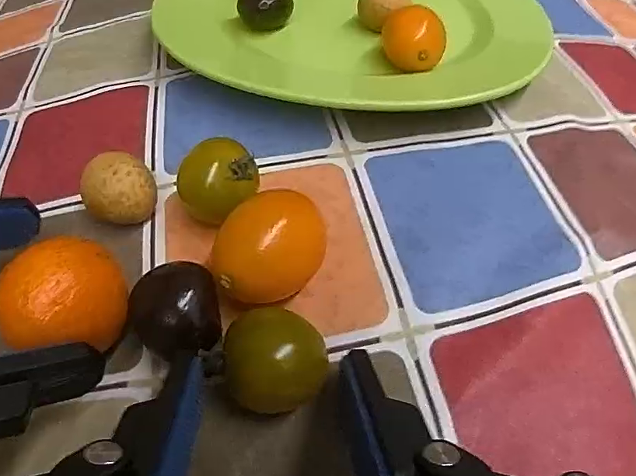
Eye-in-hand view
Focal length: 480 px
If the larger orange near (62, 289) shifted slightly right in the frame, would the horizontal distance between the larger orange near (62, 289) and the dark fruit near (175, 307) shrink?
yes
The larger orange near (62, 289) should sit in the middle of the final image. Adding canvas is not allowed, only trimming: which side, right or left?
right
